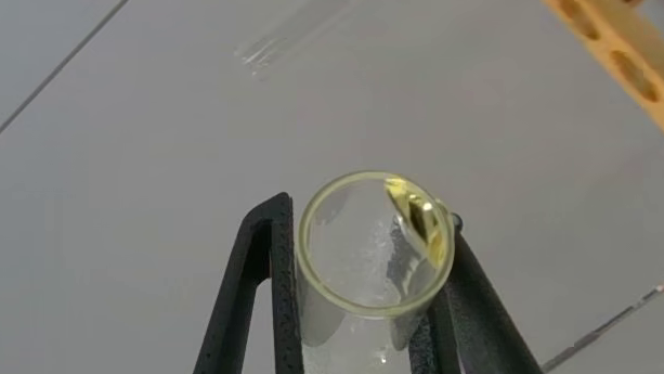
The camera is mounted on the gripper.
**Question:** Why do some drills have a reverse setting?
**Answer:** It lets them back screws out or free a stuck bit.

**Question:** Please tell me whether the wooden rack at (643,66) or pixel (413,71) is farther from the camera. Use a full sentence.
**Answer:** Of the wooden rack at (643,66) and pixel (413,71), the one farther from the camera is pixel (413,71).

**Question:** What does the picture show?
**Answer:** A black gripper holds a clear glass tube above a pale tiled surface, with another clear tube lying nearby and part of a yellowish-orange rack in the corner.

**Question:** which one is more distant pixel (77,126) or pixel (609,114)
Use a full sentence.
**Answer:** From the camera's viewpoint, the farther of pixel (77,126) and pixel (609,114) is pixel (77,126).

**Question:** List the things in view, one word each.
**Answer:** Gripper, tubes, rack, tiles

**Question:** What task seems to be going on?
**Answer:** Handling glass test tubes

